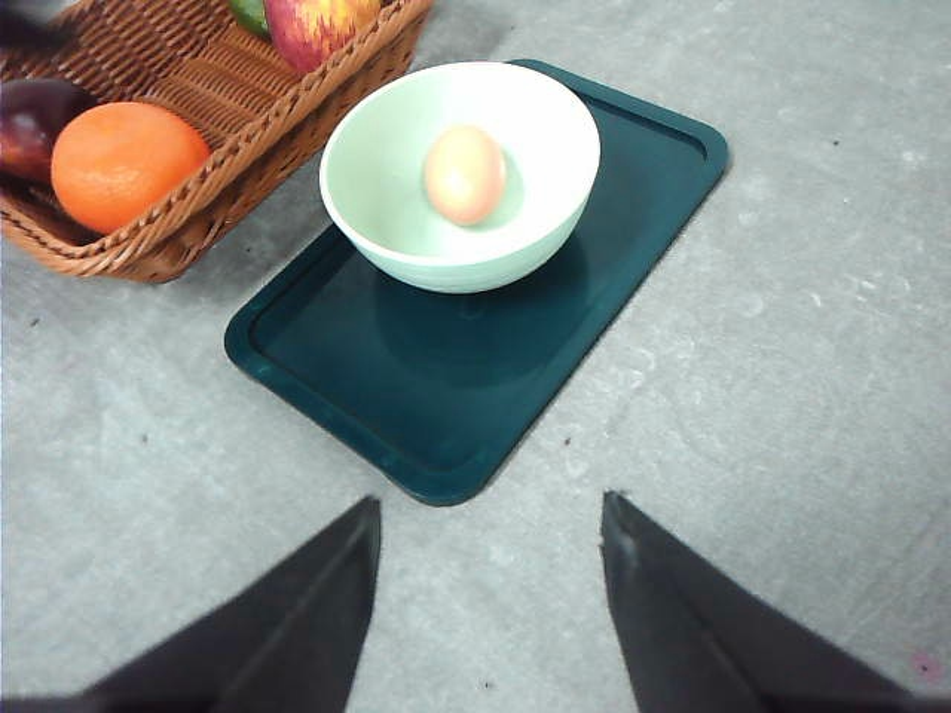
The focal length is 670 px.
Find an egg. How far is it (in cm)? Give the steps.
Location: (464, 171)
Opposite edges: (465, 125), (465, 225)
Size in the image = 225 - 125 = 100 px
True size ≈ 5.4 cm
Distance = focal length × true size / size in the image = 670 × 5.4 / 100 = 36.2 cm
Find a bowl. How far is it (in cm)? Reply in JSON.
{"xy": [543, 127], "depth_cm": 35.3}
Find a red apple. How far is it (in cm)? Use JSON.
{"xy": [308, 28], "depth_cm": 38.9}
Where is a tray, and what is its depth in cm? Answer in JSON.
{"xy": [431, 382], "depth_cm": 32.6}
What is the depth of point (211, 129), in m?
0.428
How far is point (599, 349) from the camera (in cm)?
33.2
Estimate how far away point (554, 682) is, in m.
0.260
